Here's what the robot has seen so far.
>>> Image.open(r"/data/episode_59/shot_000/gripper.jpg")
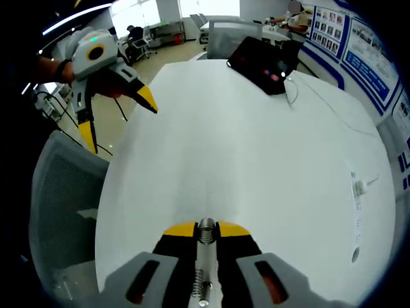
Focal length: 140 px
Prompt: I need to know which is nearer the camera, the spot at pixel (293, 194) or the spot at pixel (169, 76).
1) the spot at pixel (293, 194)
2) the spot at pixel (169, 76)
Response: 1) the spot at pixel (293, 194)

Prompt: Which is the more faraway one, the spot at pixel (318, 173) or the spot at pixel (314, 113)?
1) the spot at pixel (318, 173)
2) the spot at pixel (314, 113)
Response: 2) the spot at pixel (314, 113)

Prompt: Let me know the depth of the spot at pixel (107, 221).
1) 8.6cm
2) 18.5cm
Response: 2) 18.5cm

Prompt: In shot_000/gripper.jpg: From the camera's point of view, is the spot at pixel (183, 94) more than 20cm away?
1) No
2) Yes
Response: 2) Yes

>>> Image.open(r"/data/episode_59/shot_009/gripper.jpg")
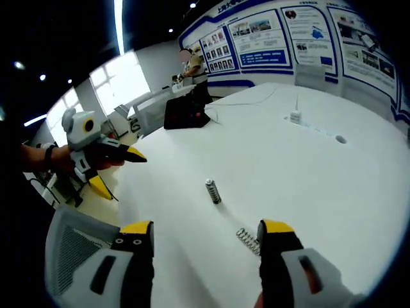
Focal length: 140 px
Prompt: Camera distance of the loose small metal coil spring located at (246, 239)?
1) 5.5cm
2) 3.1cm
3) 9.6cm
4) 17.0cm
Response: 4) 17.0cm

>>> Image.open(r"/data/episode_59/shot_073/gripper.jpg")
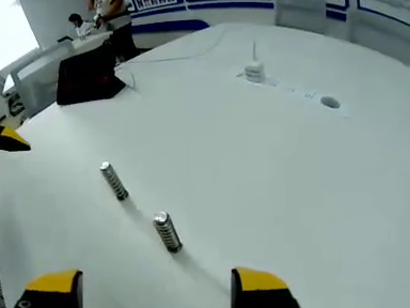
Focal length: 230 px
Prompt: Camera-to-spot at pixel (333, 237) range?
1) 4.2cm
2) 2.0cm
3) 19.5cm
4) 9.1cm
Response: 3) 19.5cm

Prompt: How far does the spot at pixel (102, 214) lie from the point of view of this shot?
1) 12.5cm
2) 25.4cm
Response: 2) 25.4cm

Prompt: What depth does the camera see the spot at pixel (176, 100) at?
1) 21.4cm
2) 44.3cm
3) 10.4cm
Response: 2) 44.3cm

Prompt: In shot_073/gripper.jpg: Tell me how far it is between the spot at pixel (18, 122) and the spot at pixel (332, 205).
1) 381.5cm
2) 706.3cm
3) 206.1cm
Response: 1) 381.5cm

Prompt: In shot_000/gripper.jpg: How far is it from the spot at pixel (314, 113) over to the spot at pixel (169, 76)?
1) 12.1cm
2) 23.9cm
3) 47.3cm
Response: 3) 47.3cm

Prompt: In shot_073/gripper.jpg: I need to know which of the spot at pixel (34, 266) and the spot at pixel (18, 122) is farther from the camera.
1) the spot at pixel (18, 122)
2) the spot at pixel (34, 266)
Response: 1) the spot at pixel (18, 122)

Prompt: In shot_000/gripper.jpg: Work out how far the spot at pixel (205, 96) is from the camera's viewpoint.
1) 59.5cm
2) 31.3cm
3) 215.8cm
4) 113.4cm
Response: 2) 31.3cm

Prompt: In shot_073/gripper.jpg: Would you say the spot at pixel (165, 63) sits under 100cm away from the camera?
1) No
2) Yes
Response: 2) Yes

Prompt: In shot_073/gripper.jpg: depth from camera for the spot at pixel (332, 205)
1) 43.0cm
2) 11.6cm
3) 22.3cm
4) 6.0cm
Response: 3) 22.3cm

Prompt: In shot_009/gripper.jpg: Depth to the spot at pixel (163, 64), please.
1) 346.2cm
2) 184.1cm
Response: 1) 346.2cm

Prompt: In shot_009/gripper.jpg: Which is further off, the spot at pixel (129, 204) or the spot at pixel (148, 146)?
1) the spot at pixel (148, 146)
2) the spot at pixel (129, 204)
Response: 1) the spot at pixel (148, 146)

